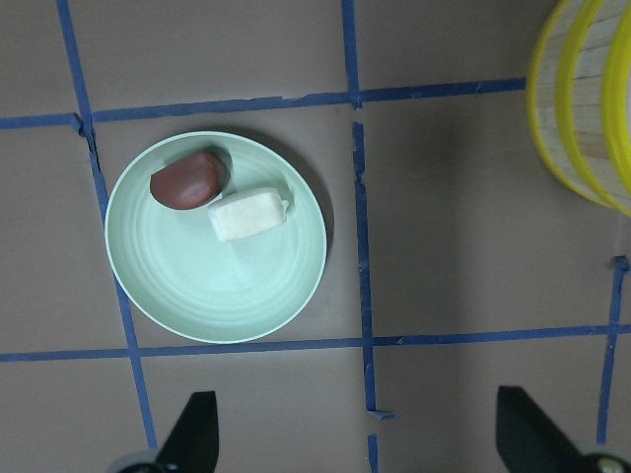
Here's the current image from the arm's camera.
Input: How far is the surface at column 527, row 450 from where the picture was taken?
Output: ~12.5 centimeters
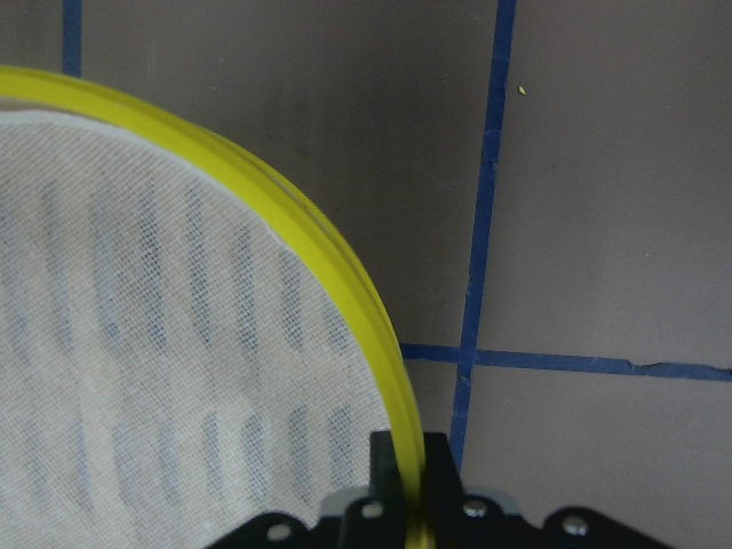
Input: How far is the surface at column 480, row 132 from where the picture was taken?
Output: ~30.3 centimeters
